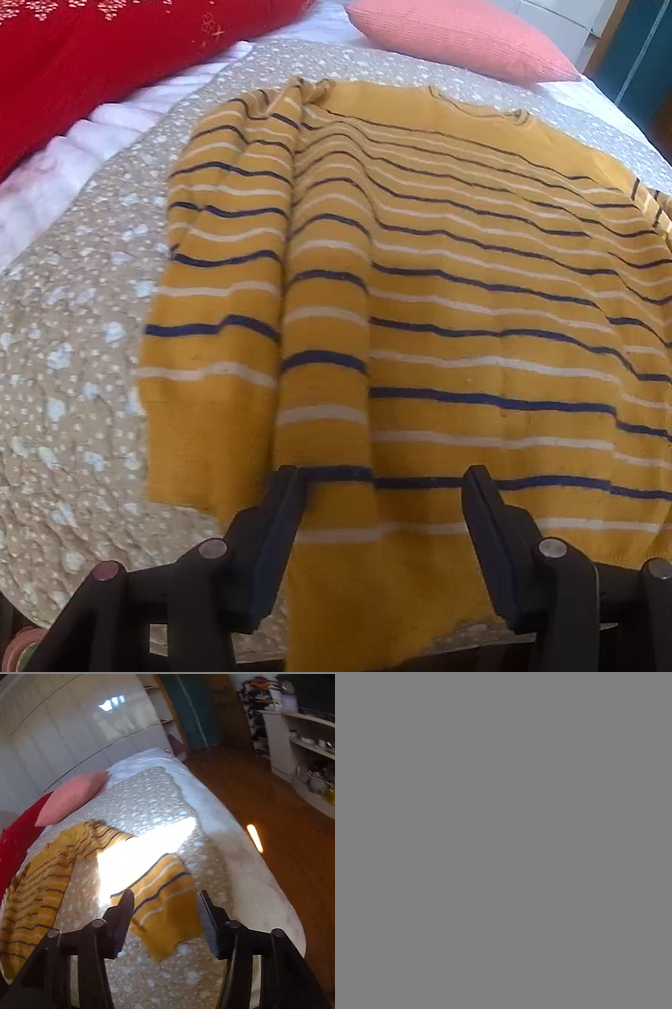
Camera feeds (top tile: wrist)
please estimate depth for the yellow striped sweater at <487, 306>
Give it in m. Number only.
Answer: 0.200
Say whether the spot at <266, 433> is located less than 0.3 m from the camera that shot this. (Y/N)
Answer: Y
